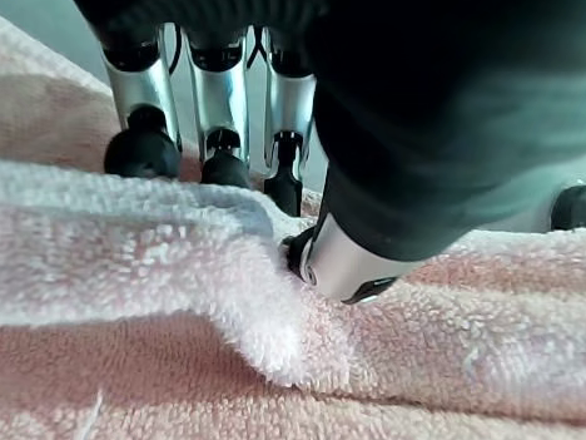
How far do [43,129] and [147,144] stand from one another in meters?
0.074

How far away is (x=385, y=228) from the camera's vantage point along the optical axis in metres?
0.077

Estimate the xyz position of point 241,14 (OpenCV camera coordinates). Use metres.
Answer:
(-0.009, -0.033, 0.065)

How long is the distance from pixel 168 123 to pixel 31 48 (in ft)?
0.324

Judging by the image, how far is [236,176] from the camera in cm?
13.8

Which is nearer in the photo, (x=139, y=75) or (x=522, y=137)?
(x=522, y=137)

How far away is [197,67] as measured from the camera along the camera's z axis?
136mm

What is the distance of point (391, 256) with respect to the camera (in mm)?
83

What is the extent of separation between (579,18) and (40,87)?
199mm

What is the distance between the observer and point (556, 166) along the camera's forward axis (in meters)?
0.062

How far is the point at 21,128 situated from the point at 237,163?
4.02 inches

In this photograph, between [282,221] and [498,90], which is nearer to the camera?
[498,90]

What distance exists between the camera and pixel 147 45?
12.4 centimetres

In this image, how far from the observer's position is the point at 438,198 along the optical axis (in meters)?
0.066

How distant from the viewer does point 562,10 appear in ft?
0.143

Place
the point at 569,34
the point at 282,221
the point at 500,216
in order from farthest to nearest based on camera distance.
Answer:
the point at 282,221, the point at 500,216, the point at 569,34

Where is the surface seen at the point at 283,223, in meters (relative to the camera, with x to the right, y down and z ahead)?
(-0.003, 0.001, 0.112)
